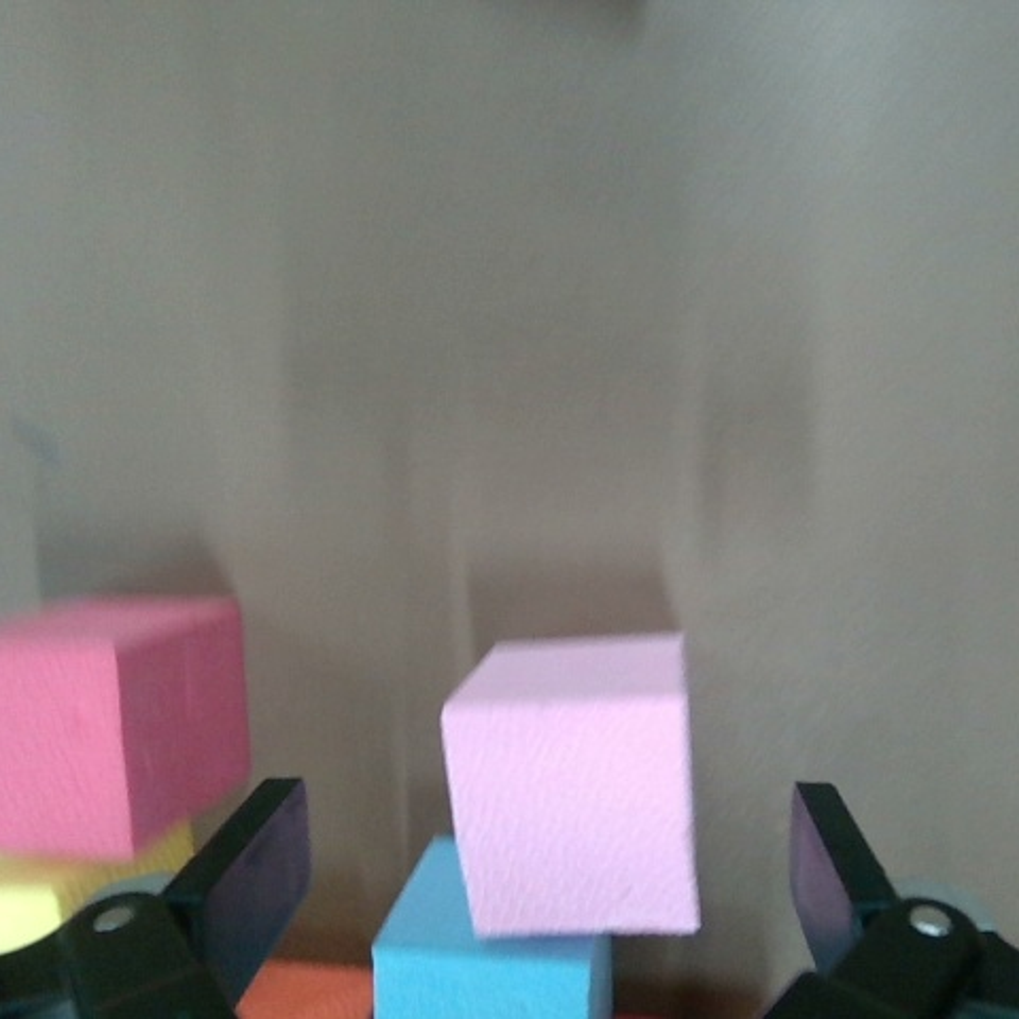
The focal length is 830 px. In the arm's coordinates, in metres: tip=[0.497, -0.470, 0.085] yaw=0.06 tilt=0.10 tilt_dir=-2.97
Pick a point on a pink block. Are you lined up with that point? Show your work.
Pink block: pixel (567, 784)
Going straight down, the gripper lands at: (573, 760)
Gap right in the image ≈ -0.001 m
Gap up in the image ≈ -0.006 m
Image right, in the arm's axes = (cos(yaw), sin(yaw)) = (cos(0.06), sin(0.06)) = (0.998, 0.060)
Image up, in the arm's axes = (-sin(yaw), cos(yaw)) = (-0.060, 0.998)
Move = gap right · image right + gap up · image up = -0.001 · (0.998, 0.060) + (-0.006) · (-0.060, 0.998) = (-0.001, -0.006) m
New position = tip + move = (0.497, -0.470) + (-0.001, -0.006) = (0.496, -0.476) m
Length of the move = √((-0.001)² + (-0.006)²) = 0.006 m
Lined up (within 0.02 m)? 0.006 < 0.02, so yes
